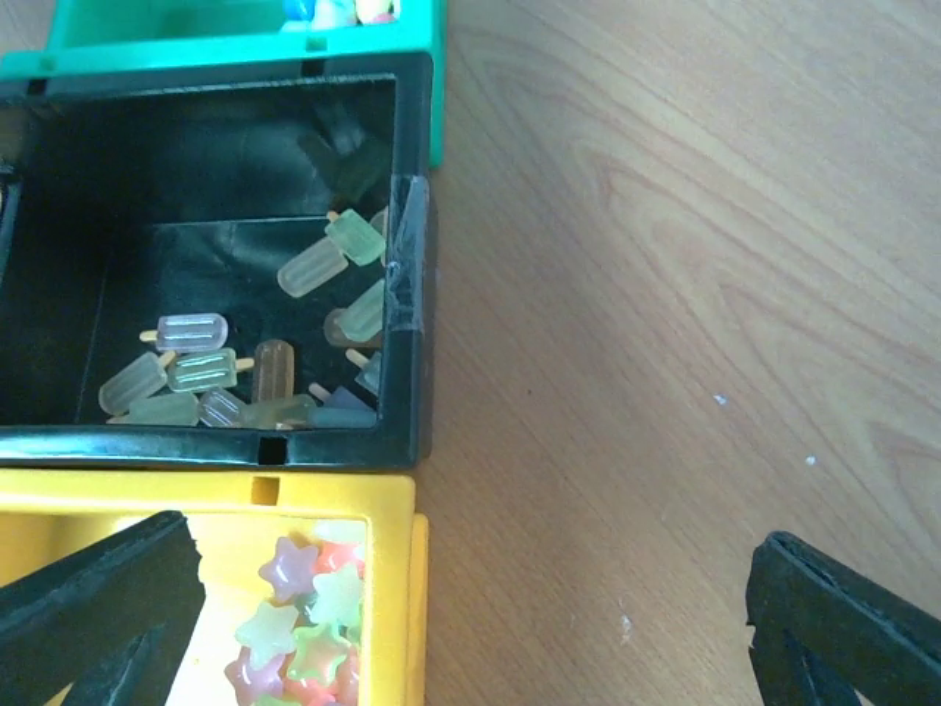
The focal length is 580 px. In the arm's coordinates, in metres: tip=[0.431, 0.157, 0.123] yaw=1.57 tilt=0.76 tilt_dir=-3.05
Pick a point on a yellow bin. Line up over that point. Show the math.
Yellow bin: pixel (53, 511)
Spot straight below the gripper: (508, 543)
Gap right in the picture ≈ -0.109 m
Gap up in the picture ≈ 0.007 m
Picture right, in the arm's axes = (cos(yaw), sin(yaw)) = (cos(1.57), sin(1.57)) = (0.001, 1.000)
Picture up, in the arm's axes = (-sin(yaw), cos(yaw)) = (-1.000, 0.001)
Move = gap right × picture right + gap up × picture up = -0.109 × (0.001, 1.000) + 0.007 × (-1.000, 0.001) = (-0.007, -0.109) m
Target = tip + move = (0.431, 0.157) + (-0.007, -0.109) = (0.424, 0.048) m
Length of the move = √((-0.007)² + (-0.109)²) = 0.109 m
Lined up before moving (within 0.02 m)? 0.109 ≥ 0.02, so no
